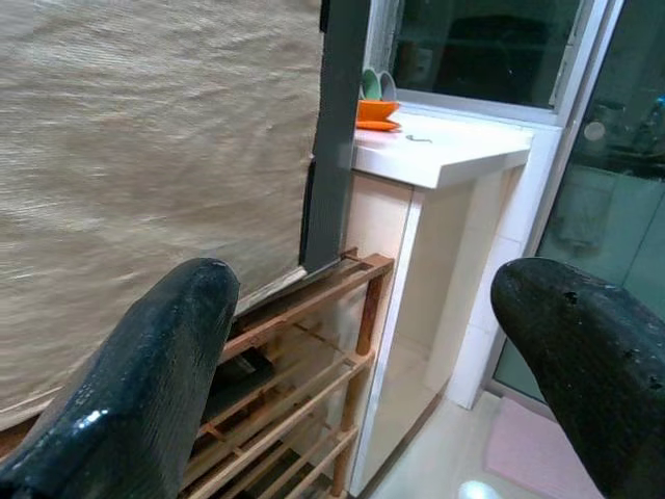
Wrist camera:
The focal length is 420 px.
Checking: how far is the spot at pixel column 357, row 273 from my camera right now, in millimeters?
626 millimeters
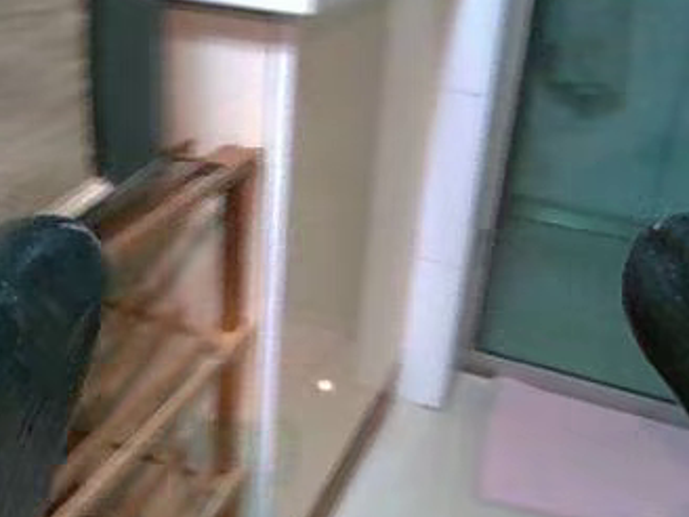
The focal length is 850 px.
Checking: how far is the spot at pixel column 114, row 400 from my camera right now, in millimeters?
714 millimeters
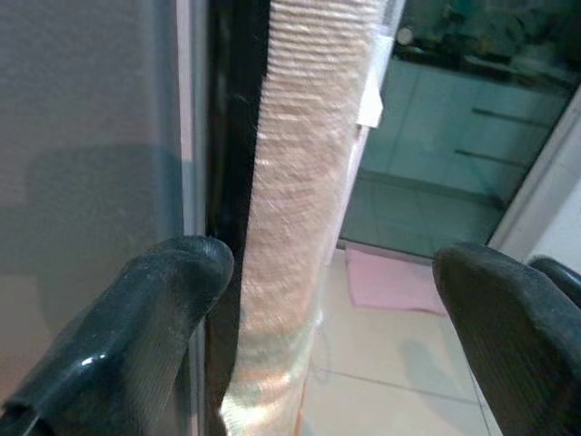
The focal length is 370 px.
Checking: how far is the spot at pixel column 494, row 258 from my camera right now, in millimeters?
83 millimeters
